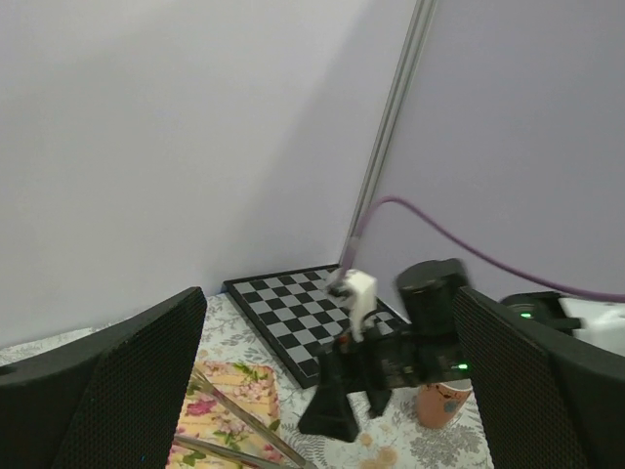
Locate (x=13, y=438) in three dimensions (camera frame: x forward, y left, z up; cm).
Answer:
(6.2, 4.3, -2.9)

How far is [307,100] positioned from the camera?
81.6 centimetres

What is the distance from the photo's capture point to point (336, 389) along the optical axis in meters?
0.42

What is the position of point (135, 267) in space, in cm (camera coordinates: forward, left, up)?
(73.4, 30.2, -5.6)

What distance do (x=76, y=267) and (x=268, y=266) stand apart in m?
0.40

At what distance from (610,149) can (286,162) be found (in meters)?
0.59

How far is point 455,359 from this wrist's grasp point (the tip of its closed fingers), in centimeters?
28.7

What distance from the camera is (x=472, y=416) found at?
723 millimetres

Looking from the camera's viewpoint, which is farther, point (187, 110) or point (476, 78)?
point (476, 78)

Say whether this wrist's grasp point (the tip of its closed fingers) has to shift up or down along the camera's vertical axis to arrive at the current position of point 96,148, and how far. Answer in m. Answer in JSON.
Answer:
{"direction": "up", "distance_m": 0.142}

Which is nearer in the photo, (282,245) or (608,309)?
(608,309)

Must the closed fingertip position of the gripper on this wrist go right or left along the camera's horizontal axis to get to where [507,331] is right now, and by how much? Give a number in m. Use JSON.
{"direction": "right", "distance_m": 0.042}

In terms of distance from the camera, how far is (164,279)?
2.586 ft

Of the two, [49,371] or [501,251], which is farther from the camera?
[501,251]

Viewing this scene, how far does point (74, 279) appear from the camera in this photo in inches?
26.49

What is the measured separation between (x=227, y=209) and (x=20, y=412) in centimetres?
76.0

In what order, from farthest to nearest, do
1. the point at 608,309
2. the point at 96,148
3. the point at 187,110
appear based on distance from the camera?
the point at 187,110 → the point at 96,148 → the point at 608,309

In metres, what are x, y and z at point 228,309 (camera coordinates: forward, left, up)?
(0.850, 0.168, -0.150)

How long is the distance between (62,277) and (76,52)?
329 millimetres

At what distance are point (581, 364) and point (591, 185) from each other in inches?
31.09

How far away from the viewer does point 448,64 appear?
0.88m

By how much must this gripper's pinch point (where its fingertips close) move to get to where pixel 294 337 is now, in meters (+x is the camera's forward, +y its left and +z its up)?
(0.635, 0.039, -0.172)

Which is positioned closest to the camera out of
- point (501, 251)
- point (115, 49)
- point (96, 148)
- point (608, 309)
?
point (608, 309)

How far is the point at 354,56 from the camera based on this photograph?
84.4 centimetres

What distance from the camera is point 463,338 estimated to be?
5.37 inches

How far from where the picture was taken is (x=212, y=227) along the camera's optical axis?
80.6cm

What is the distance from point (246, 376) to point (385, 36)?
2.376ft
